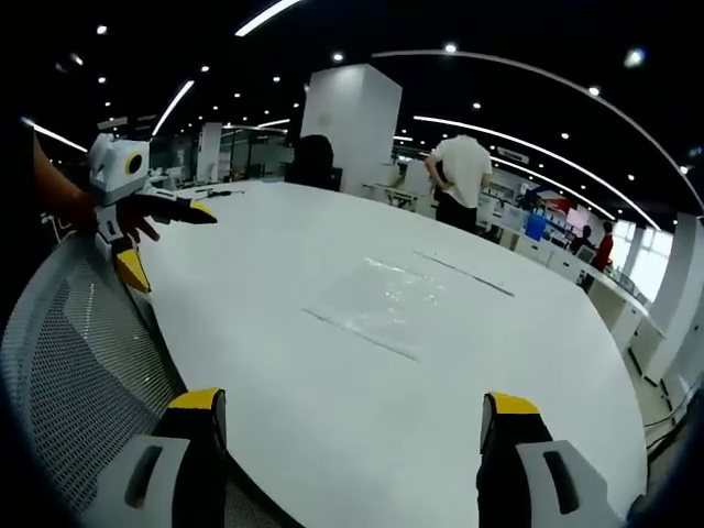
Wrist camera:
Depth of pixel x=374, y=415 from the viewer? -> 7.5in
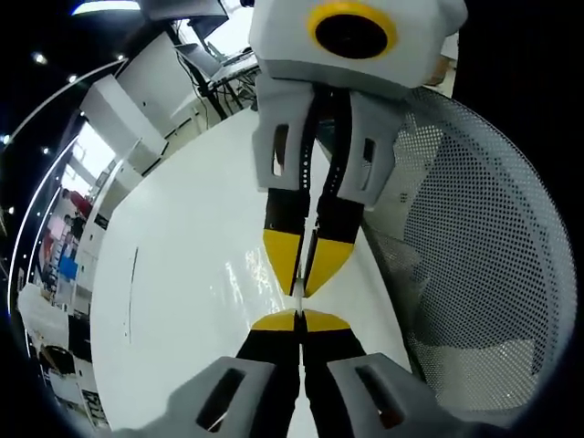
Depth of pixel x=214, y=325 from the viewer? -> 9.7in
